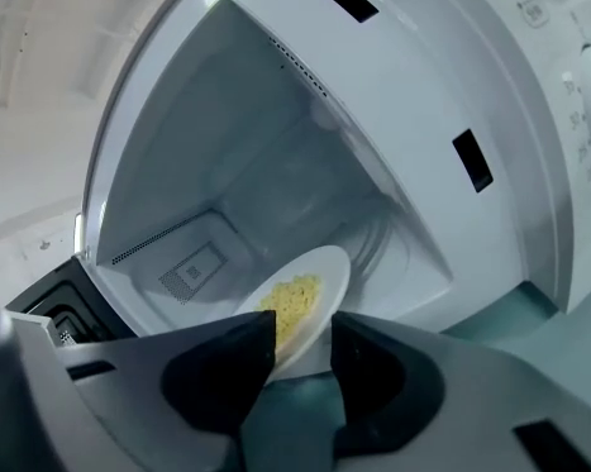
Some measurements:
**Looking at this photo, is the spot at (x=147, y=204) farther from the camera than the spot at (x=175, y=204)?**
no

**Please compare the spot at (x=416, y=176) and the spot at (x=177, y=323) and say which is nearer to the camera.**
spot at (x=416, y=176)

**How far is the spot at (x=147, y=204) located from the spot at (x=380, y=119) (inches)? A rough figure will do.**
9

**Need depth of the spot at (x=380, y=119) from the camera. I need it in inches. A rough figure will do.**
2

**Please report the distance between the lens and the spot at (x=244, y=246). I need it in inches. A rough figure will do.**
16

